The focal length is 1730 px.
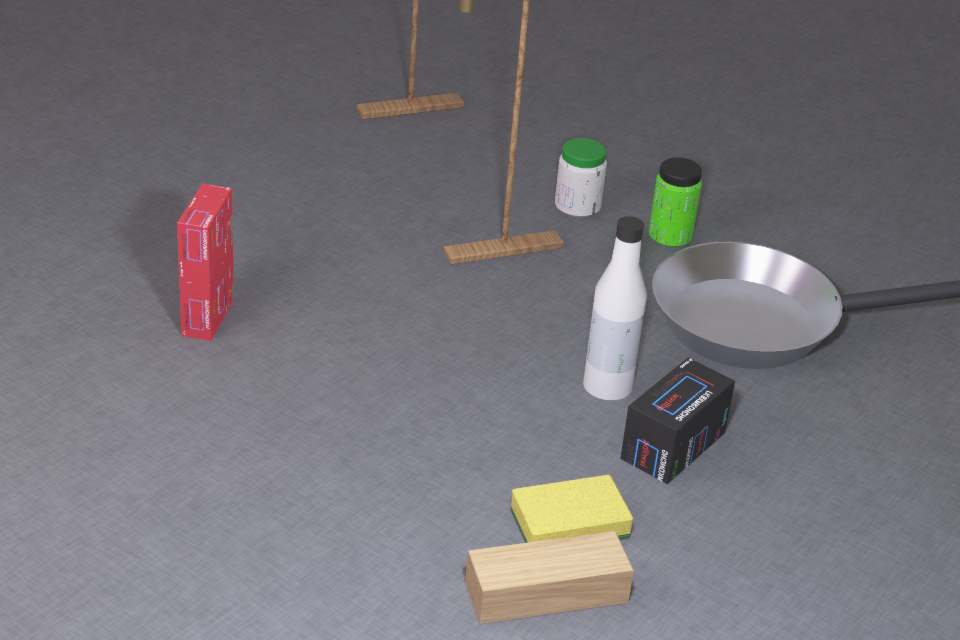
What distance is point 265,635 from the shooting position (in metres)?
1.718

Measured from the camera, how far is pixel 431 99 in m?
2.605

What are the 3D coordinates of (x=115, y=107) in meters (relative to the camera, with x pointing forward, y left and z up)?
(2.545, 0.536, 0.312)

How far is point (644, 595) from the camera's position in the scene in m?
1.800

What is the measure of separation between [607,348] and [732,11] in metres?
1.125

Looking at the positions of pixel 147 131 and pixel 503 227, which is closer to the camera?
pixel 503 227

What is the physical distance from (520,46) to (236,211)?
0.474m

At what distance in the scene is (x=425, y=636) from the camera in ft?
5.681

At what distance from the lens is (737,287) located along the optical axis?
2.267 meters

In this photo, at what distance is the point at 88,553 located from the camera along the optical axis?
70.62 inches

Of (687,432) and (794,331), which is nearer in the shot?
(687,432)

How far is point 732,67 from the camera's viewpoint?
278.4cm

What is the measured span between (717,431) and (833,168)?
0.691 m

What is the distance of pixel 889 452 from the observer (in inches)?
79.45

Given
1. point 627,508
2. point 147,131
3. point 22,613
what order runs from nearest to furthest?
point 22,613 < point 627,508 < point 147,131

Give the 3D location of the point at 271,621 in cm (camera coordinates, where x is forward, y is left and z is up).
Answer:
(173.4, 20.9, -30.2)

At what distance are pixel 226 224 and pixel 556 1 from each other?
105.1 cm
